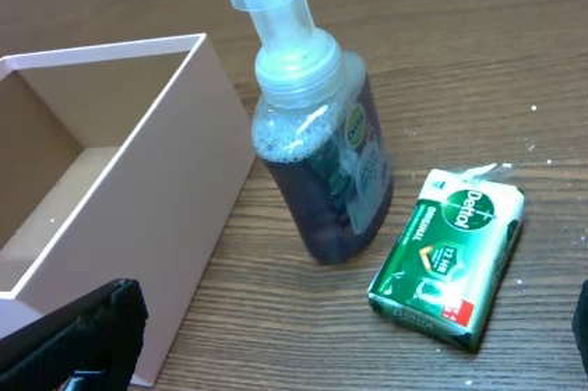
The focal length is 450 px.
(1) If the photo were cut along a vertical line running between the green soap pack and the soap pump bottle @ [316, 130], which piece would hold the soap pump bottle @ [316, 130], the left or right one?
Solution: Left.
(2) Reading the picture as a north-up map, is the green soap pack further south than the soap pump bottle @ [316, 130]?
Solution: Yes.
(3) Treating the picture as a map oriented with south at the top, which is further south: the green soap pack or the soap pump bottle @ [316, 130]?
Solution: The soap pump bottle.
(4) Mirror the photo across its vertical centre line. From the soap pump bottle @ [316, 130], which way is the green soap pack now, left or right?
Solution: Left.
